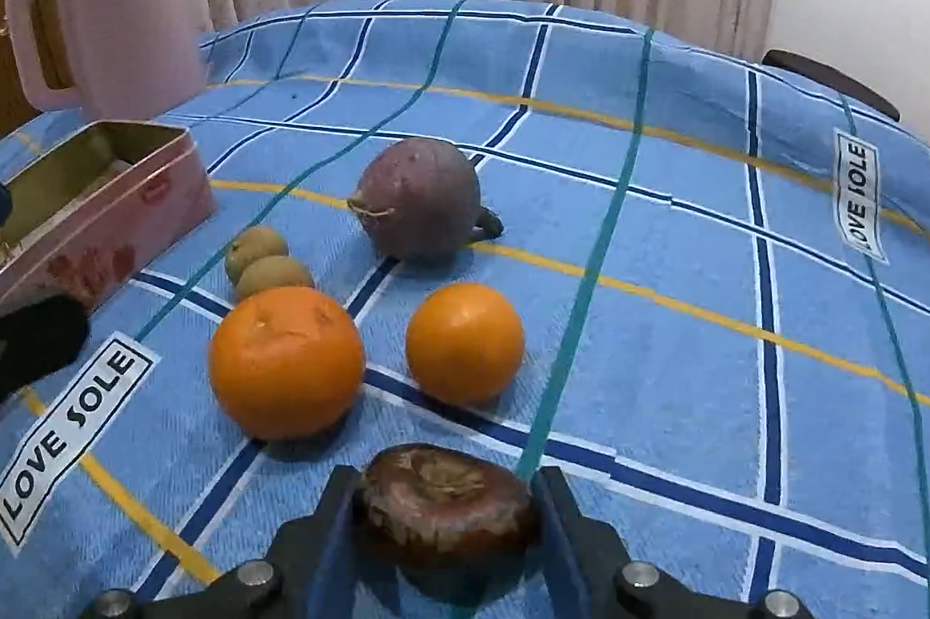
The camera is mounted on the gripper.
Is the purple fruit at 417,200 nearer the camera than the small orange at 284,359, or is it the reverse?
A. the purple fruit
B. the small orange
B
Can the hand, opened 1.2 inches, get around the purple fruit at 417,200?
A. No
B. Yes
A
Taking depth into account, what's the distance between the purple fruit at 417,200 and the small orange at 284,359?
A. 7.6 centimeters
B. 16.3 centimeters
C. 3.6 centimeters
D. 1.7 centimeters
A
